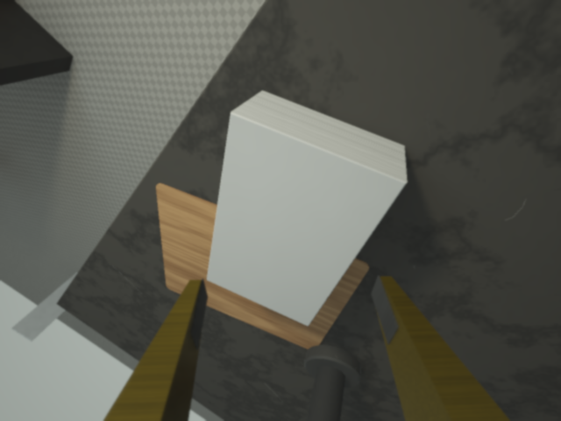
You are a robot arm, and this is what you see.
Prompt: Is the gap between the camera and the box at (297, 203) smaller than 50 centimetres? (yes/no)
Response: yes

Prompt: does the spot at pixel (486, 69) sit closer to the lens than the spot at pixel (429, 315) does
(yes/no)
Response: yes

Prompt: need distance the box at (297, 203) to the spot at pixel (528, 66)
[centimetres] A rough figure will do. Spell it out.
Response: seventeen centimetres

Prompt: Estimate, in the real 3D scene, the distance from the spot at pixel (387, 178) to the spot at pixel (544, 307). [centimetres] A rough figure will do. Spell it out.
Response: twenty-four centimetres

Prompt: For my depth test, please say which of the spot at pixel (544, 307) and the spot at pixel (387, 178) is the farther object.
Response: the spot at pixel (544, 307)

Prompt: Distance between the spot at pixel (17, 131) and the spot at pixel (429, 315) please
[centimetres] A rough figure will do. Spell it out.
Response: two hundred thirty-four centimetres

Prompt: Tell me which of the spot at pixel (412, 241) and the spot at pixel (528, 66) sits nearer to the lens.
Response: the spot at pixel (528, 66)

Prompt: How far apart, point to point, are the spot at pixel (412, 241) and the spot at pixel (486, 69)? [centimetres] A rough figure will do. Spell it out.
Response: sixteen centimetres

